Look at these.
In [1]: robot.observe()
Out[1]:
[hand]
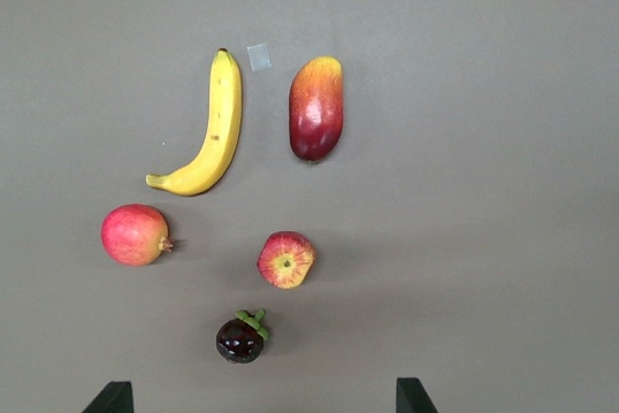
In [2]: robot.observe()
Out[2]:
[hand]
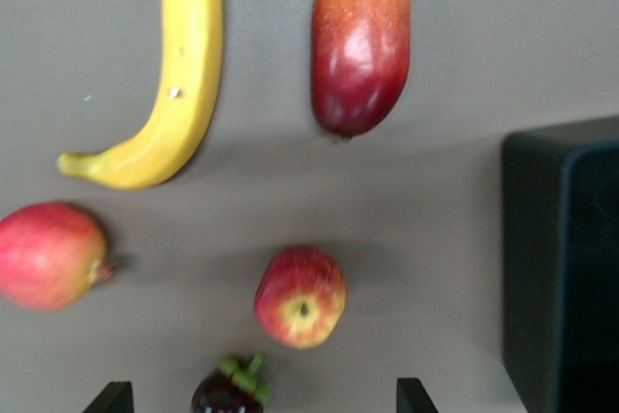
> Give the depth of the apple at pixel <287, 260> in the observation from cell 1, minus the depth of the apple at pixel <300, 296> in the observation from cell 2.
21.2 cm
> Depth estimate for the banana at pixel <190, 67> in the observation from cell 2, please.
28.7 cm
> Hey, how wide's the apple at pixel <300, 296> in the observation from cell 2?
6.4 cm
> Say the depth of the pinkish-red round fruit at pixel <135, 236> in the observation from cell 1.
52.3 cm
